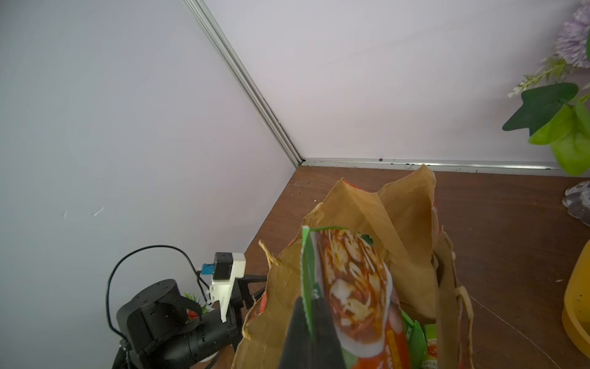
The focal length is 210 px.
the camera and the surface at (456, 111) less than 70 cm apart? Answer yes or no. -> yes
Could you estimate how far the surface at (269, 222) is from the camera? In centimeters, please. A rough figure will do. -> 68 cm
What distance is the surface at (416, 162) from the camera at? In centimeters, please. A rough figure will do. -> 55 cm
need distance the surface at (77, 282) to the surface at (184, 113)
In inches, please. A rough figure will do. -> 17 in
